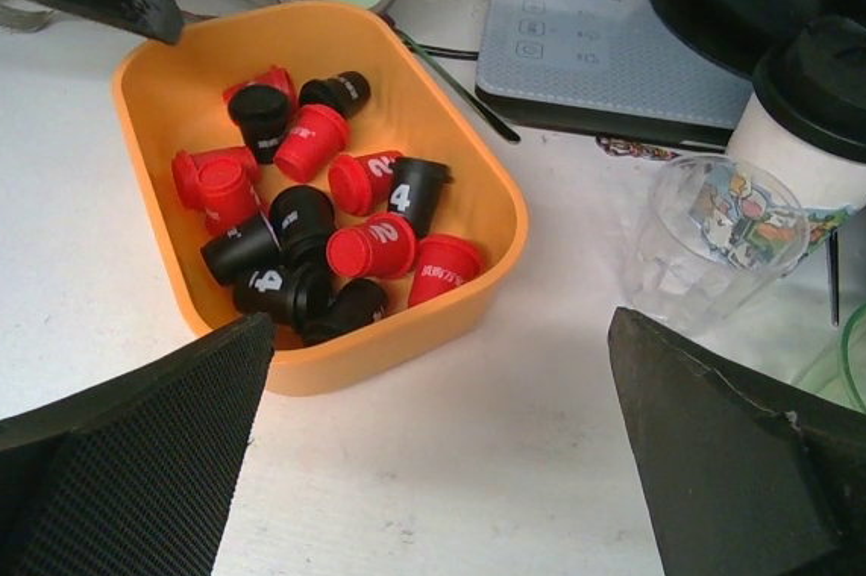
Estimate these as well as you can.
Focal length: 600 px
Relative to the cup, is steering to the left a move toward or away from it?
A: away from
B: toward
A: away from

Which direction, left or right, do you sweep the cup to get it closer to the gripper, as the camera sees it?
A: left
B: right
A: left

